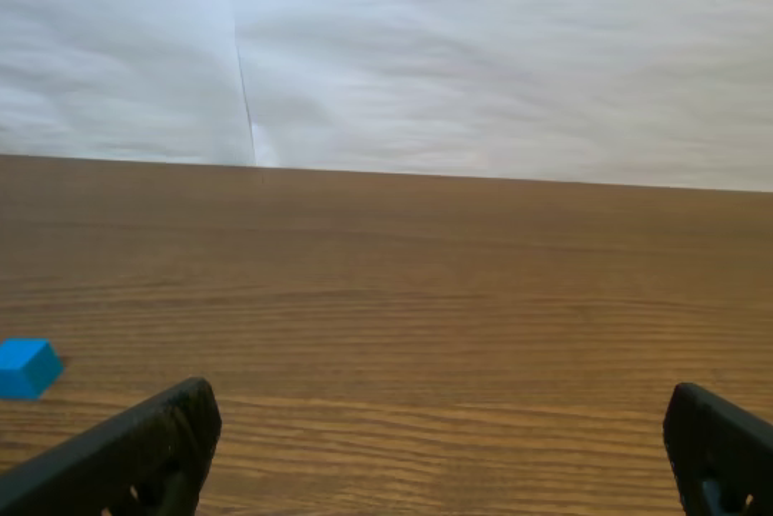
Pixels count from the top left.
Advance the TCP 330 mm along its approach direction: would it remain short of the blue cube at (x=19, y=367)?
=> No
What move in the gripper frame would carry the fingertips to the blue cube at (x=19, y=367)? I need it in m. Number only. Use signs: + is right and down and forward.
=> [-0.263, 0.120, 0.145]
